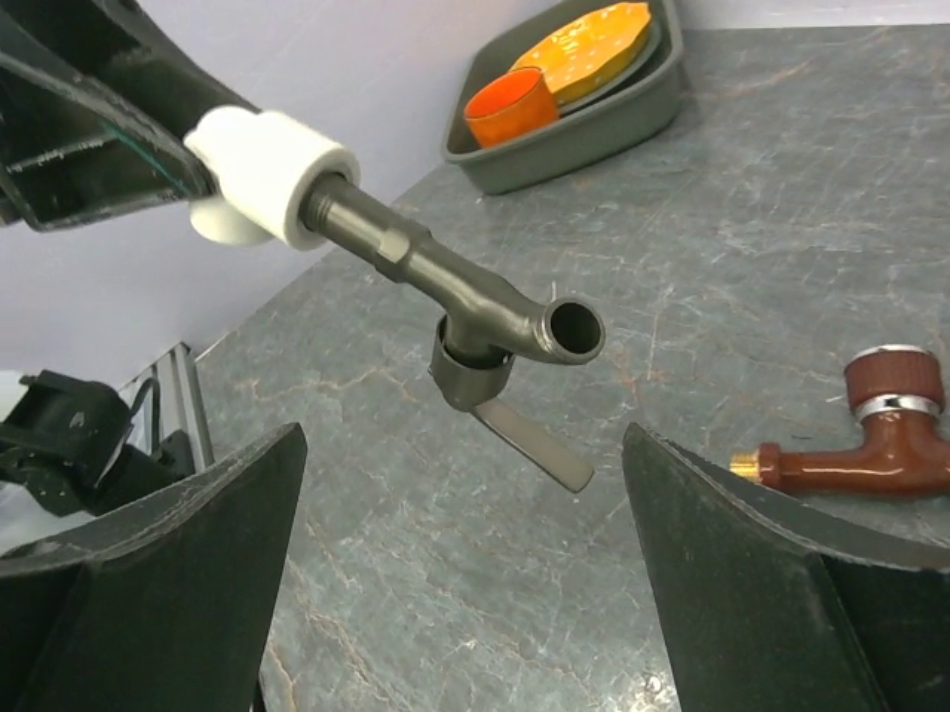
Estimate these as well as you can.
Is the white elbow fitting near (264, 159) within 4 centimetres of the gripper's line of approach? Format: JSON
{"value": false}
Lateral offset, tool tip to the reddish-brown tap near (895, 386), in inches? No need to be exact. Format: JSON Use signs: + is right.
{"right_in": 8}
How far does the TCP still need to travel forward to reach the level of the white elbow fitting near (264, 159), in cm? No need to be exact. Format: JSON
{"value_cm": 8}
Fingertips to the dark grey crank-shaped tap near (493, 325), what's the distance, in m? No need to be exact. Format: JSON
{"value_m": 0.04}
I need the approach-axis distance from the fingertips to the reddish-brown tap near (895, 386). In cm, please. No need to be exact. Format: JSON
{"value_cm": 7}
